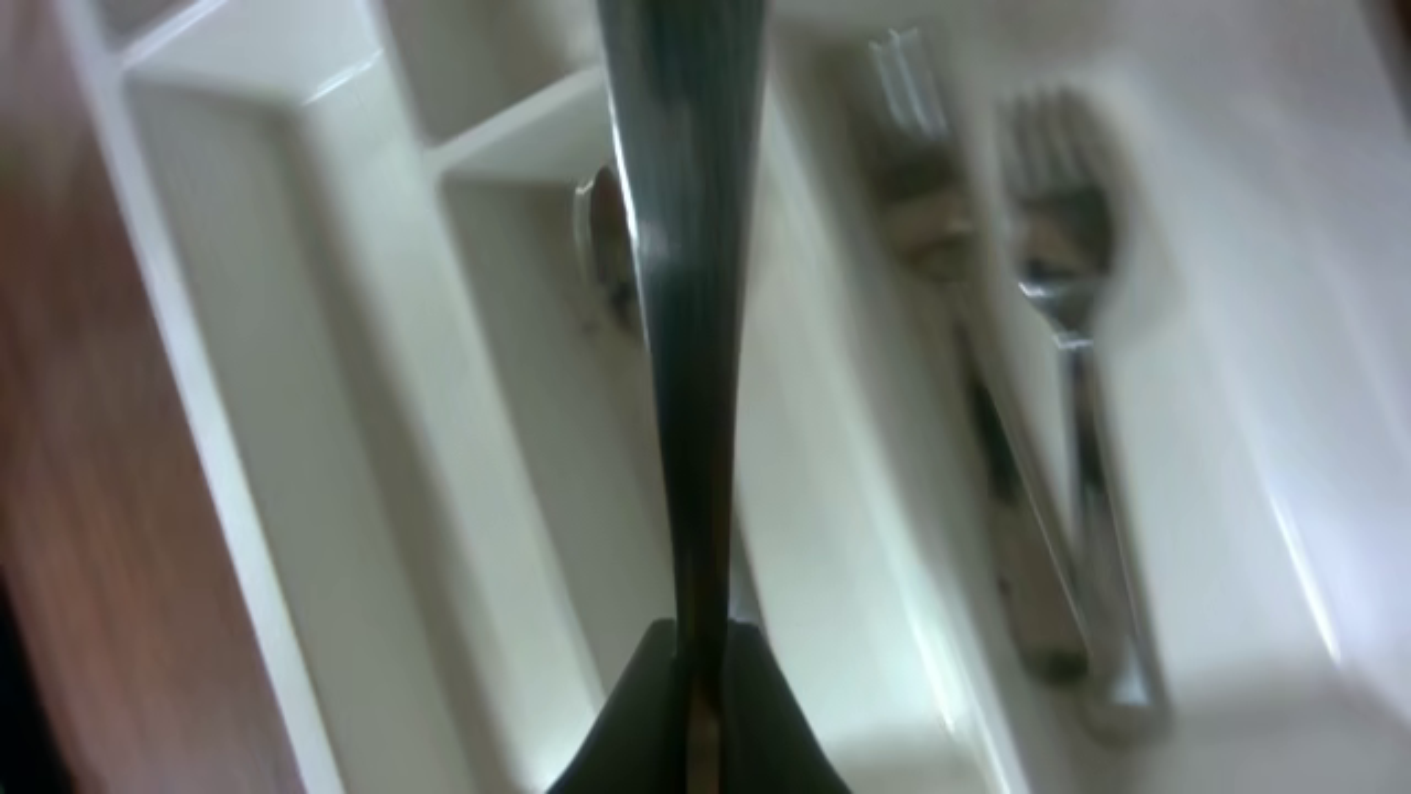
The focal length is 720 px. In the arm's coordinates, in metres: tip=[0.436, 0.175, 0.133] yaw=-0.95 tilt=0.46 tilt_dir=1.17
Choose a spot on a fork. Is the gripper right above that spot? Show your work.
Fork: at (1054, 157)
Going straight down, the gripper lands at: (810, 484)
Gap right in the picture: about 0.070 m
Gap up in the picture: about 0.101 m
Picture right, in the arm's axes = (cos(yaw), sin(yaw)) = (cos(-0.95), sin(-0.95)) = (0.582, -0.813)
Picture up, in the arm's axes = (-sin(yaw), cos(yaw)) = (0.813, 0.582)
Move = gap right * picture right + gap up * picture up = 0.070 * (0.582, -0.813) + 0.101 * (0.813, 0.582) = (0.123, 0.002) m
New position = tip + move = (0.436, 0.175) + (0.123, 0.002) = (0.559, 0.177) m
Length of the move = sqrt(0.123^2 + 0.002^2) = 0.123 m
Lined up (within 0.02 m)? 0.123 >= 0.02, so no
